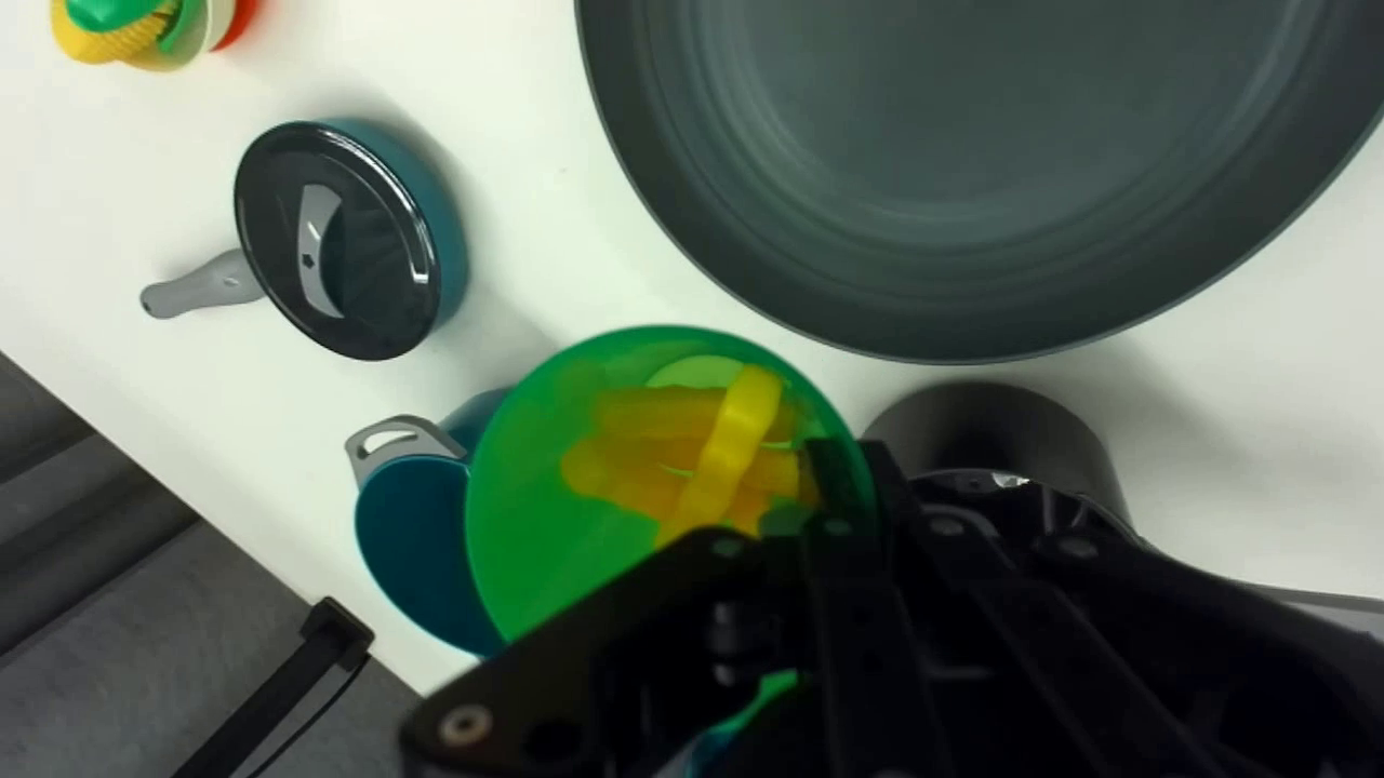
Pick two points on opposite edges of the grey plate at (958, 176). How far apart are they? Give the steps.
Actual size: about 22.0 cm
Edge pixels: (631, 180), (1328, 180)
Apparent size = 1328 - 631 = 697 px
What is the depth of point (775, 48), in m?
0.296
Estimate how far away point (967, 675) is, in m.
0.097
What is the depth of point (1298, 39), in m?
0.239
